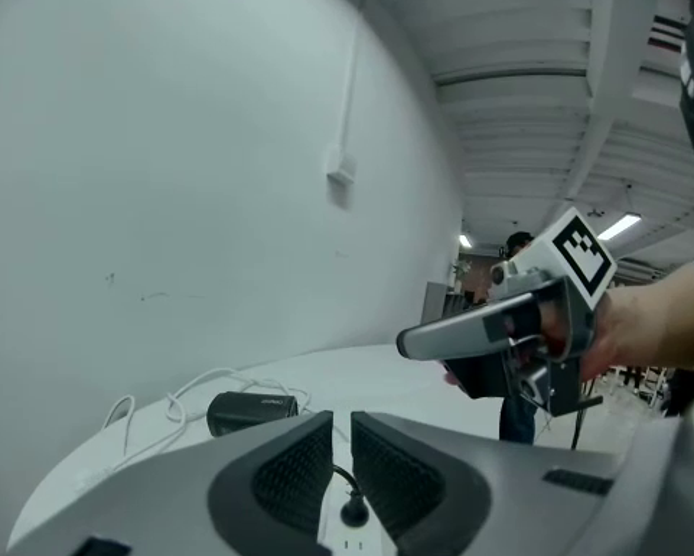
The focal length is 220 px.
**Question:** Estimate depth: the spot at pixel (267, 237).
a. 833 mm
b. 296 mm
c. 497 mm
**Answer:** c

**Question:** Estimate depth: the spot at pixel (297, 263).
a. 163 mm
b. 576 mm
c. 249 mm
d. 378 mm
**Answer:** b

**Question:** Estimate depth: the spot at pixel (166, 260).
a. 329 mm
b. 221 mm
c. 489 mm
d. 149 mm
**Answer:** a

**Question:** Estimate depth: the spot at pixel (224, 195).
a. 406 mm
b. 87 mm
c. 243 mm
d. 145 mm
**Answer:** a

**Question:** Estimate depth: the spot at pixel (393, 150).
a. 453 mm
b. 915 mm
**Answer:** b

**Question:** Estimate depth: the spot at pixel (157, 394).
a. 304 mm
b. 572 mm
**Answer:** a

